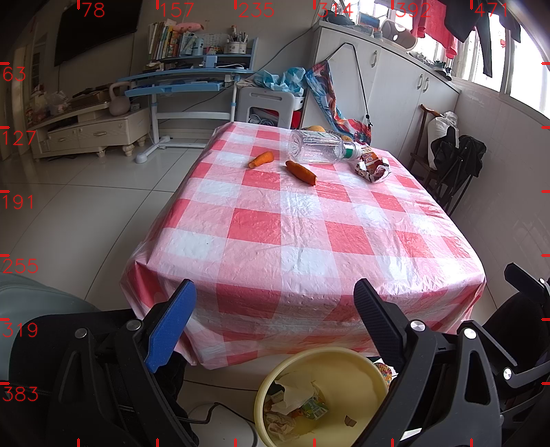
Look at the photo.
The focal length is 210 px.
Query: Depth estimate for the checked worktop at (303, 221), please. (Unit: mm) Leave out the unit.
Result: 256
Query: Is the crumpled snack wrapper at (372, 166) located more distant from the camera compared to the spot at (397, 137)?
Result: No.
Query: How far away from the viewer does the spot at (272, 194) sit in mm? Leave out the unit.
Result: 289
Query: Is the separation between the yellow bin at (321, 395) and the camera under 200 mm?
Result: No.
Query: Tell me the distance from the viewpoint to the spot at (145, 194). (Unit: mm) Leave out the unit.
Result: 927
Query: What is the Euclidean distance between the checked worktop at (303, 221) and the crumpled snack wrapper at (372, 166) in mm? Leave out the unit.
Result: 257
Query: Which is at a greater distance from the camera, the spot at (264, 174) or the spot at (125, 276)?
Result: spot at (264, 174)
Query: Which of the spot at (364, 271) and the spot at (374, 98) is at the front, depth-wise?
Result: spot at (364, 271)
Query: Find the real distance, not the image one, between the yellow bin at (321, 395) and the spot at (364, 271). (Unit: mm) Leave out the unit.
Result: 423
